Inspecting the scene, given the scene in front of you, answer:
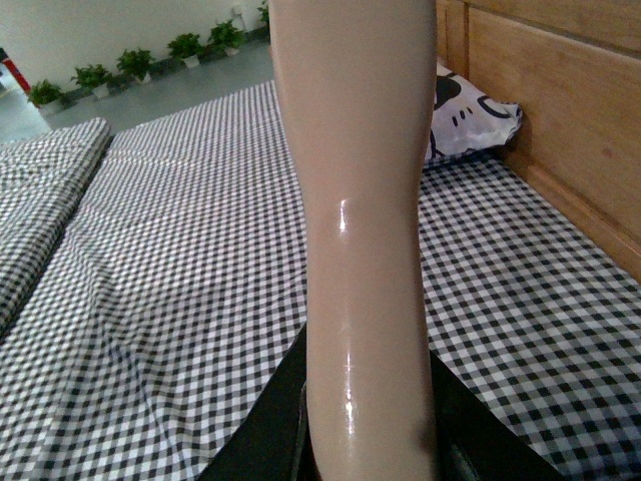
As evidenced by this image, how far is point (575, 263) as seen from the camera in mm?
538

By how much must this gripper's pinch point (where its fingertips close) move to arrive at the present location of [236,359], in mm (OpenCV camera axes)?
(-127, 140, 465)

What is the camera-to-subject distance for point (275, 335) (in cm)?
58.0

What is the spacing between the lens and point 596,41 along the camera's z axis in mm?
468

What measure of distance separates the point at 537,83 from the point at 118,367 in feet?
2.497

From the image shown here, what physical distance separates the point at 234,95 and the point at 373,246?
142.3 cm

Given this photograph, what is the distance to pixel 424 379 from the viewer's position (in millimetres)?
70

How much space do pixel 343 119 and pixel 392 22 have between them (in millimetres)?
25

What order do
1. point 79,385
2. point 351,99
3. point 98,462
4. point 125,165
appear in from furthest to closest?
point 125,165 → point 79,385 → point 351,99 → point 98,462

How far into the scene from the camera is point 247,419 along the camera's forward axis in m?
0.068

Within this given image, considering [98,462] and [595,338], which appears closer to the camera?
[98,462]

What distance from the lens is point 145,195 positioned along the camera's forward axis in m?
1.000

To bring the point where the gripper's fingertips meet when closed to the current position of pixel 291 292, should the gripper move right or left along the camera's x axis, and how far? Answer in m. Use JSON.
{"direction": "left", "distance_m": 0.054}

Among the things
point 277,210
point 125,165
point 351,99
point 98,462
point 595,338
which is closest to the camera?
point 98,462

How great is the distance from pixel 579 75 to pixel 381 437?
60.1 centimetres

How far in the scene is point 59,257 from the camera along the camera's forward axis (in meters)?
0.892

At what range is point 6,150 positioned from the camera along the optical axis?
130.7 cm

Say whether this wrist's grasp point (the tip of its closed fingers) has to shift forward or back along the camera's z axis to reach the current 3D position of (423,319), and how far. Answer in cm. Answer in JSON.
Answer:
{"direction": "back", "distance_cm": 2.7}

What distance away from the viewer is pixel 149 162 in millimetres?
1137

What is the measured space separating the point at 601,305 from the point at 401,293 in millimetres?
527

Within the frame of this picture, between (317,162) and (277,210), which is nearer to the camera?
(317,162)

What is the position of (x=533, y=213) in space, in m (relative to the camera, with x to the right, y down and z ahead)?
(0.336, -0.049, 0.628)

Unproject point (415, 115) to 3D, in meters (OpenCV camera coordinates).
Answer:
(0.020, -0.028, 0.085)

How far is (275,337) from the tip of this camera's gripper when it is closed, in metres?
0.496

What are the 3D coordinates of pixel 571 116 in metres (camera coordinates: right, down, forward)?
(0.343, -0.176, 0.541)

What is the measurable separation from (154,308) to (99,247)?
0.300 meters

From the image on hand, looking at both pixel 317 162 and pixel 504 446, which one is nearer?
pixel 504 446
